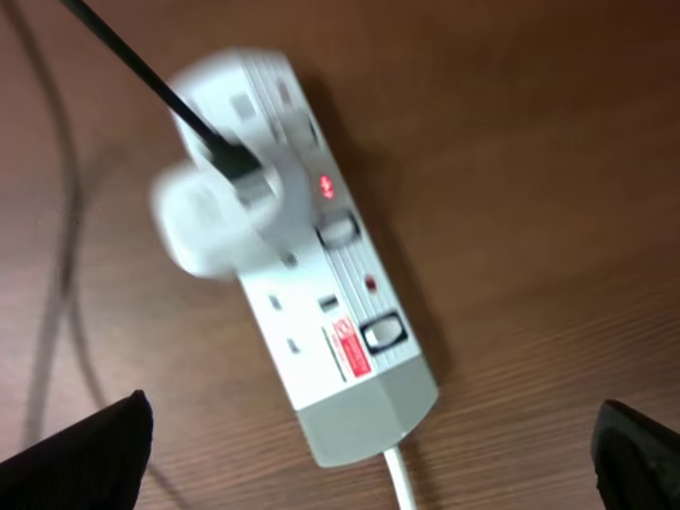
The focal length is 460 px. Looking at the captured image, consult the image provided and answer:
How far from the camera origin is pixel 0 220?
0.919 ft

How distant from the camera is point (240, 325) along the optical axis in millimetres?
250

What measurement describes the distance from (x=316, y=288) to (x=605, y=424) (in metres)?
0.149

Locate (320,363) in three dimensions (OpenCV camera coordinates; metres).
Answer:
(-0.009, 0.051, 0.216)

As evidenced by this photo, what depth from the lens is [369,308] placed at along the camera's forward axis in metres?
0.218

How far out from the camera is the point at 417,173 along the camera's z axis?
0.245m

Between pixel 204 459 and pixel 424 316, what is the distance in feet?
0.448

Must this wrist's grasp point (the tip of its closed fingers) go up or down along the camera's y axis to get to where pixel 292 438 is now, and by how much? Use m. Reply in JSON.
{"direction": "down", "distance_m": 0.060}

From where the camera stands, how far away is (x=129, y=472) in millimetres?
90

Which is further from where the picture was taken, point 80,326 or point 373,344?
point 80,326

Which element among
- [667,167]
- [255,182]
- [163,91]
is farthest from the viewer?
[667,167]

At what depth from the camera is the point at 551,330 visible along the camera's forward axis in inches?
8.84

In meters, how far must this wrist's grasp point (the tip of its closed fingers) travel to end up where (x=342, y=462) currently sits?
0.130

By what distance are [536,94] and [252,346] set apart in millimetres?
204

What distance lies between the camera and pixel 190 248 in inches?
7.81

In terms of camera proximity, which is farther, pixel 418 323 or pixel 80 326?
pixel 80 326

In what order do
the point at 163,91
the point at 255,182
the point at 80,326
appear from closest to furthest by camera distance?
the point at 163,91 < the point at 255,182 < the point at 80,326

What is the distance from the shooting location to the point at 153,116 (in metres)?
0.273

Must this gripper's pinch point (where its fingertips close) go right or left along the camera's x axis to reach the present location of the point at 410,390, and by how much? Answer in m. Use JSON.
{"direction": "right", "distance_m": 0.026}

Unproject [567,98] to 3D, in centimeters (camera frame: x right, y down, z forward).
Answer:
(12.2, -8.4, 23.8)

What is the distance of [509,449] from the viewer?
22.1cm

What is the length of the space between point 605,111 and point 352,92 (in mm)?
137

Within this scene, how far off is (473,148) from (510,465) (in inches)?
6.42

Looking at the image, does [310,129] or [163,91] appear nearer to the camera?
[163,91]

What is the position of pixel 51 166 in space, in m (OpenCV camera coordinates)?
(-0.168, -0.052, 0.279)

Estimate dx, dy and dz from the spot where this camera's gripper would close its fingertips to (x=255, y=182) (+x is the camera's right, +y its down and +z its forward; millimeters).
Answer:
(-41, -65, 101)

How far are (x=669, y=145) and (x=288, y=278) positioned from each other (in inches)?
8.19
